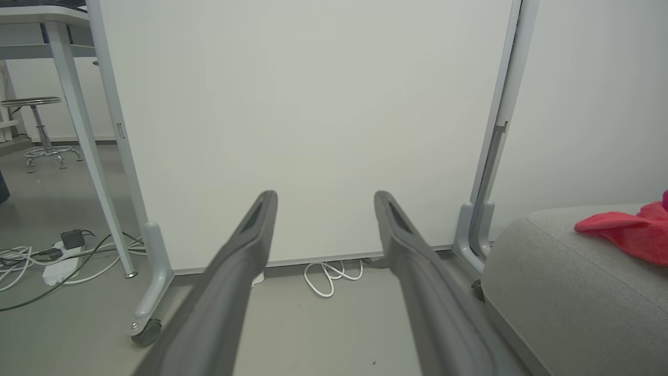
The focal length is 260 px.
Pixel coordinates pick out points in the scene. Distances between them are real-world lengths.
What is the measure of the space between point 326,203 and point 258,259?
26.33 inches

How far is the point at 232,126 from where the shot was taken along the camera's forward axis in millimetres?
630

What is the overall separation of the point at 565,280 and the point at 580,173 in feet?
2.153

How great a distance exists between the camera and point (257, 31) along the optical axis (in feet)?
1.854

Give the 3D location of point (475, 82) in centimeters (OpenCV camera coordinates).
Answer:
(38.6, -27.0, 68.7)

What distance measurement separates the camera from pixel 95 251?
88.3 cm

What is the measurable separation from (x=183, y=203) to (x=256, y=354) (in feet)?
1.404

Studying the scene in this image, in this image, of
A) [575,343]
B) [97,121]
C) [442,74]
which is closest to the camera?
[575,343]

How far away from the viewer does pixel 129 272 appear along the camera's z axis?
82.2 centimetres

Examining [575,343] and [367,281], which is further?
[367,281]

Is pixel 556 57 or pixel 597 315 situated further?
pixel 556 57

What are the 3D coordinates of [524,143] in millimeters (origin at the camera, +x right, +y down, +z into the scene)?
(596, -117, 782)

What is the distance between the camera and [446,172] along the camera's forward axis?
0.778 m

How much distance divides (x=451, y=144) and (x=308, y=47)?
0.482 m

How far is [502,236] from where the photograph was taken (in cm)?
60.0

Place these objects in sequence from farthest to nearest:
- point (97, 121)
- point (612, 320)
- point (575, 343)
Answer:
1. point (97, 121)
2. point (575, 343)
3. point (612, 320)

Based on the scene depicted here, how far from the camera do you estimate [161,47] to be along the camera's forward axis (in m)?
0.546

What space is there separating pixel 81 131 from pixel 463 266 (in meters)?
1.269

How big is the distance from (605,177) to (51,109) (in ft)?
13.159

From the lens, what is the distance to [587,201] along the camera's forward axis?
91.3 cm

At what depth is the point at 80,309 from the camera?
689 millimetres

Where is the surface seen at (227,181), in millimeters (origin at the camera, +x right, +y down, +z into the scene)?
(-285, 2, 679)

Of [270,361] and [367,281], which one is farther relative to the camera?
[367,281]
